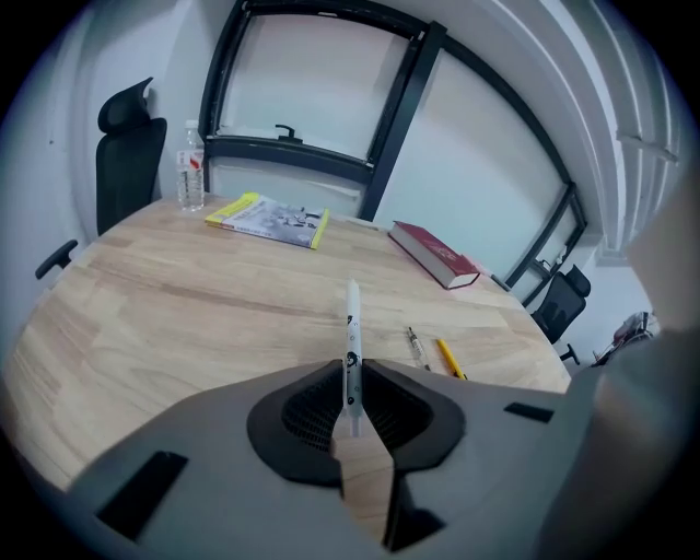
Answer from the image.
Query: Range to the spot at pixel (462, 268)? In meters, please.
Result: Approximately 0.392 metres.
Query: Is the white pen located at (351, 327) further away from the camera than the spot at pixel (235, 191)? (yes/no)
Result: no
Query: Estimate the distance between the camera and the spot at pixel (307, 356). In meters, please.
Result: About 0.167 metres from the camera.
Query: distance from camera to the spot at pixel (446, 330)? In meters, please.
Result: Depth: 0.261 metres.
